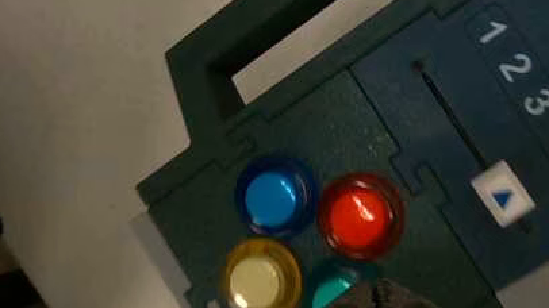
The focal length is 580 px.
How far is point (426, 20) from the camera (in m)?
0.205
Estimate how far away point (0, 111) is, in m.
0.343
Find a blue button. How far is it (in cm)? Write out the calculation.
Pixel: (271, 193)
Edge pixels: (271, 172), (271, 227)
Size in pixels = 227 - 172 = 55 px
Actual size ≈ 2.1 cm
Depth = focal length × actual size / size in pixels = 580 × 2.1 / 55 = 22.1 cm
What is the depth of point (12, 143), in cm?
34.3
